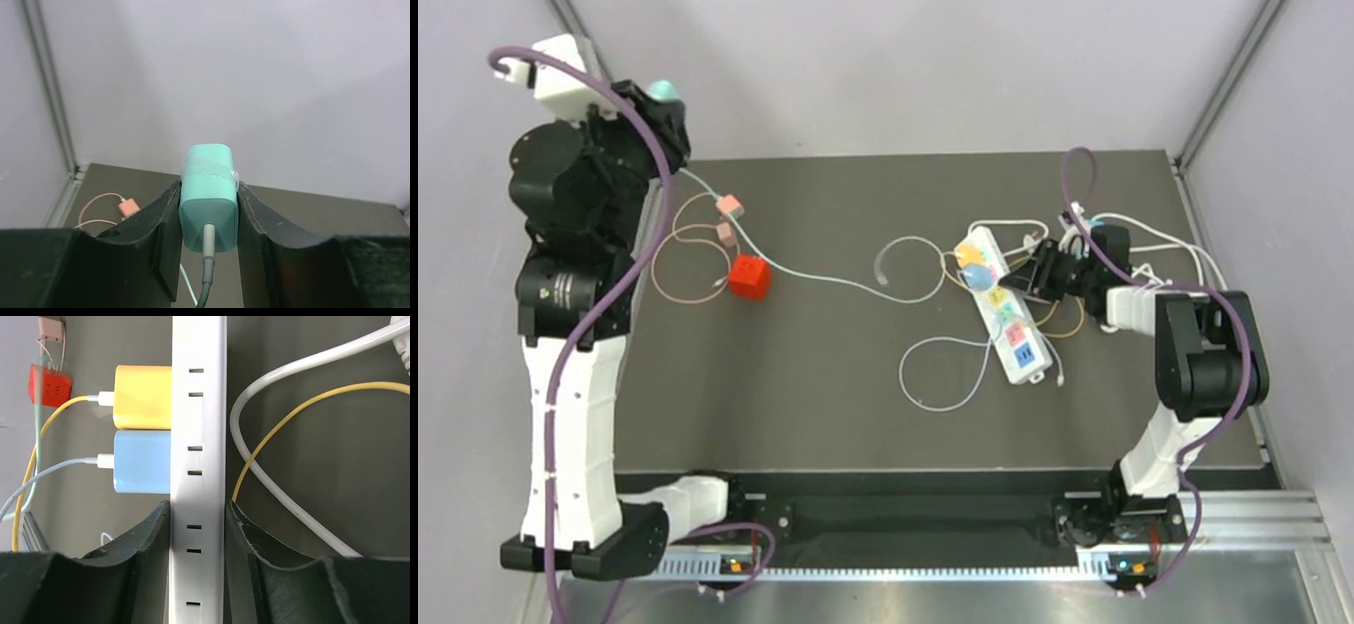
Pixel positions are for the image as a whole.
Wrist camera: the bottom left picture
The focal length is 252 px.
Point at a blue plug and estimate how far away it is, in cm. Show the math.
Location: (141, 462)
Edge pixels: (141, 431), (141, 493)
Size in pixels = 493 − 431 = 62 px
True size ≈ 4.0 cm
Distance = focal length × true size / size in pixels = 252 × 4.0 / 62 = 16.3 cm
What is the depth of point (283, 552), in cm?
7.6
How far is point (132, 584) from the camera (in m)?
0.062
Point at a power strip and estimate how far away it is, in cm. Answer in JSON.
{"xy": [198, 412], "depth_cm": 12.9}
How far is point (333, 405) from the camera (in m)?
0.149
